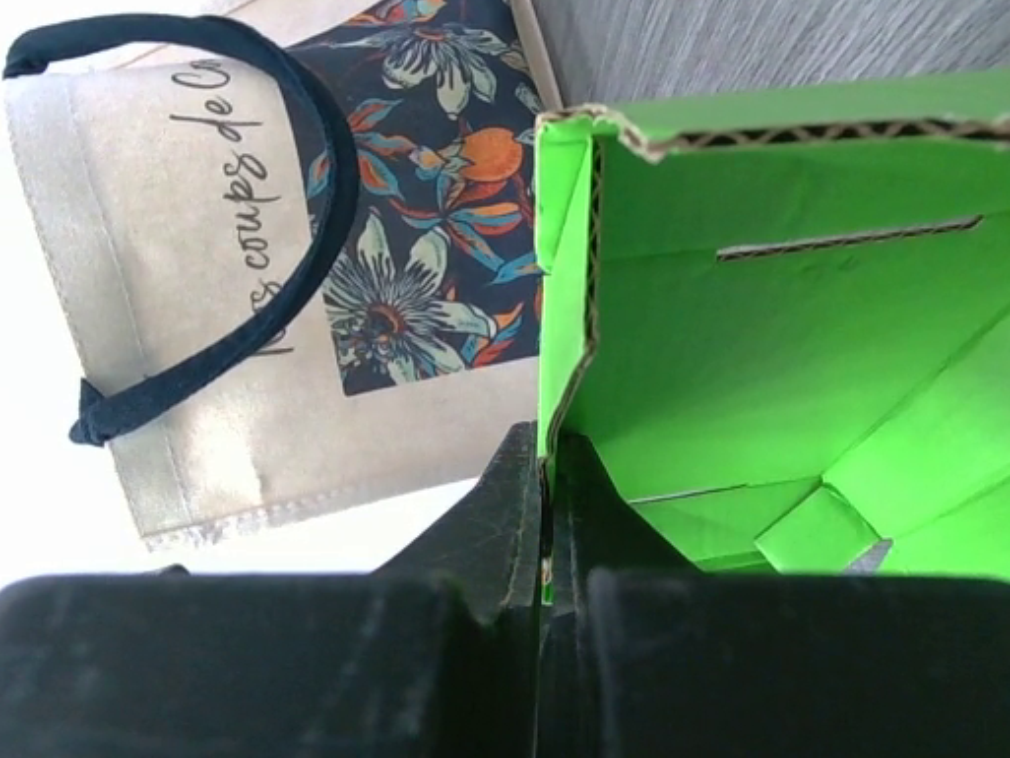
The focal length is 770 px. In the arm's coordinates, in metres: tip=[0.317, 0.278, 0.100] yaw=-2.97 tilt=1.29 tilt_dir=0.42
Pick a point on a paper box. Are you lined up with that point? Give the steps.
Paper box: at (873, 315)
Spot straight below the gripper: (657, 419)
Error right in the picture ≈ 0.004 m
Error up in the picture ≈ 0.033 m
Picture right, in the arm's axes = (cos(yaw), sin(yaw)) = (cos(-2.97), sin(-2.97)) = (-0.985, -0.171)
Picture up, in the arm's axes = (-sin(yaw), cos(yaw)) = (0.171, -0.985)
Move = error right · picture right + error up · picture up = 0.004 · (-0.985, -0.171) + 0.033 · (0.171, -0.985) = (0.002, -0.033) m
Goal = tip + move = (0.317, 0.278) + (0.002, -0.033) = (0.319, 0.245) m
Length of the move = √(0.002² + (-0.033)²) = 0.033 m
Lined up (within 0.02 m)? 0.033 ≥ 0.02, so no
